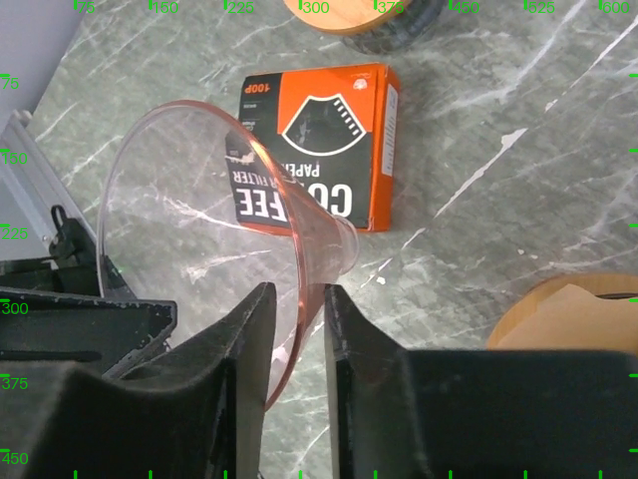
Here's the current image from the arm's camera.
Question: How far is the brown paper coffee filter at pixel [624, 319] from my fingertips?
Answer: Distance from the fingertips to the brown paper coffee filter at pixel [624, 319]: 10.9 cm.

